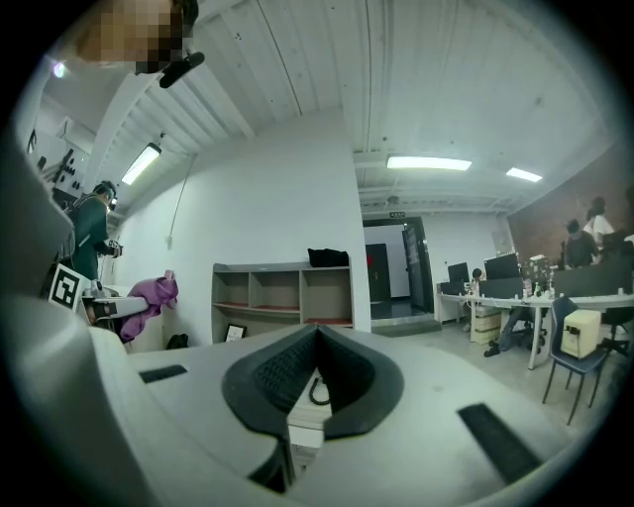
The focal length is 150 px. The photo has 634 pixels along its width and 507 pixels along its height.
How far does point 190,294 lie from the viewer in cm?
103.3

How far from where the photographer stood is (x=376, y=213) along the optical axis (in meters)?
3.242

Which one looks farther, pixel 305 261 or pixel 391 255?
pixel 391 255

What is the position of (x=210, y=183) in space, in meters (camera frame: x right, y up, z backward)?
(-1.120, 0.693, -1.289)

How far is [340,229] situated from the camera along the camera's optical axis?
2.951 ft

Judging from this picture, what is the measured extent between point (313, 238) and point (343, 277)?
11.89 inches

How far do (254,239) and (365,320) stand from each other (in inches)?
34.91

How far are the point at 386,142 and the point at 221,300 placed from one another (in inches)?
97.68

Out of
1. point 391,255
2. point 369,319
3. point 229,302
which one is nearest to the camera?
point 369,319

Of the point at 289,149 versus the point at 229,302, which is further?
the point at 289,149

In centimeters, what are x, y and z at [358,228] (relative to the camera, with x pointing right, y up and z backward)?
(24.6, 13.1, -87.9)

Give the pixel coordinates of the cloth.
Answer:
(149, 294)

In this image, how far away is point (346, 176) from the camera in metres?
0.978

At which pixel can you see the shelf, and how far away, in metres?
(281, 292), 0.884 metres

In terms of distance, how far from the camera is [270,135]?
4.163ft

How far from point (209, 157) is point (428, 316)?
501.7cm

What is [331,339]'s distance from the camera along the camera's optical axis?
0.287 ft

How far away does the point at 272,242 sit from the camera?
0.972 m

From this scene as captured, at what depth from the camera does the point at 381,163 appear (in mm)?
1779
